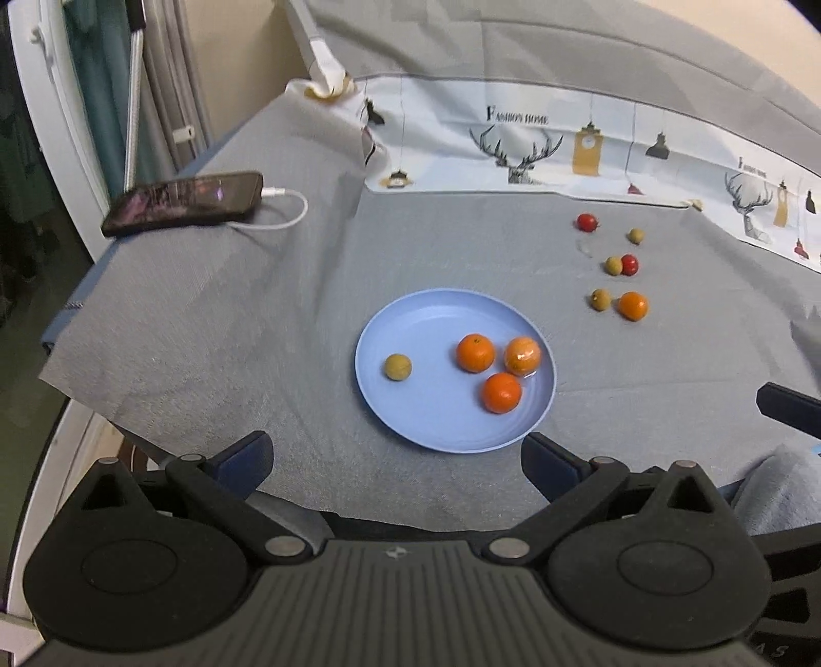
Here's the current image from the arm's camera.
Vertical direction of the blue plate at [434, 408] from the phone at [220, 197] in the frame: down
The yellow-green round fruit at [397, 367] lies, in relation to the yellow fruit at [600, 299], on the left side of it in the image.
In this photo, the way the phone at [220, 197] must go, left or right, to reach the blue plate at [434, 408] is right.
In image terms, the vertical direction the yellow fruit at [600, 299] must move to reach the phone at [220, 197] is up.
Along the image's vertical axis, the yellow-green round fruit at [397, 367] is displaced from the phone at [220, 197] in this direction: down.
